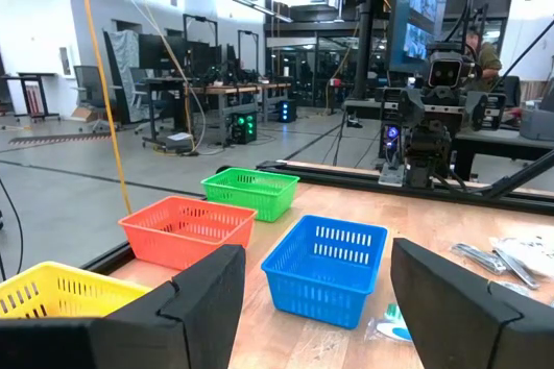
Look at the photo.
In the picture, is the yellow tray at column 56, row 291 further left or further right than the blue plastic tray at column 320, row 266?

left

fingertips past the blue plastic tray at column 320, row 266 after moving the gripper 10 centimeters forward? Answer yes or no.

no

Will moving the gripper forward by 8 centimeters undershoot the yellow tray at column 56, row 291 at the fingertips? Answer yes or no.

yes

